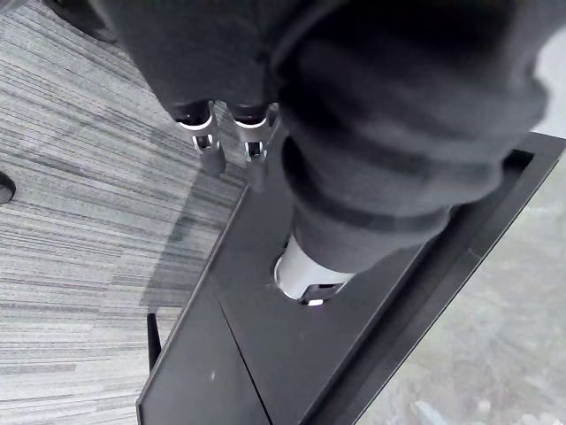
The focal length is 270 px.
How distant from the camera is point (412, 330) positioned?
0.22 metres

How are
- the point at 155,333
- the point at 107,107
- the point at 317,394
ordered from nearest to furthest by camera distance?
the point at 317,394 → the point at 107,107 → the point at 155,333

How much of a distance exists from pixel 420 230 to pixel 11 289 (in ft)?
2.78

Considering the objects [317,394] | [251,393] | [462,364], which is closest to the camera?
[462,364]

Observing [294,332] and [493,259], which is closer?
[493,259]

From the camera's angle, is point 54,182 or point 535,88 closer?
point 535,88

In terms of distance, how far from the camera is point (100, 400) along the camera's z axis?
34.39 inches

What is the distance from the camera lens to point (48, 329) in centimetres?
67.7

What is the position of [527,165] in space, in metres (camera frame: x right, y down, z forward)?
(0.169, -0.040, 0.191)

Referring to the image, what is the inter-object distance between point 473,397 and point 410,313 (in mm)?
66

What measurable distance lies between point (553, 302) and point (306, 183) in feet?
0.65

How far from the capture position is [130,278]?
0.71 m

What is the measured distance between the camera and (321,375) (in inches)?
10.98

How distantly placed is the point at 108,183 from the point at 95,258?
0.20 m

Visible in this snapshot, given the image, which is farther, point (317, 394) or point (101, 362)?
point (101, 362)

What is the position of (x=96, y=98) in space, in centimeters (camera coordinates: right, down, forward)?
(-36.5, -22.9, 49.8)

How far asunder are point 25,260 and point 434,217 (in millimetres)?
798

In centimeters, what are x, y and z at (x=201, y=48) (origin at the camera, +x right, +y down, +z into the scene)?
(-2.1, -4.1, 6.3)

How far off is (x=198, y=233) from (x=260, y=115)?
0.68 metres

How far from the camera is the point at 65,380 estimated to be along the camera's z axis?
0.78 m

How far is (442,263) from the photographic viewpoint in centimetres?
21.8

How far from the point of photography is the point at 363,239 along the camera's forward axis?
7.1 centimetres

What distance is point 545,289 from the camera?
171 millimetres
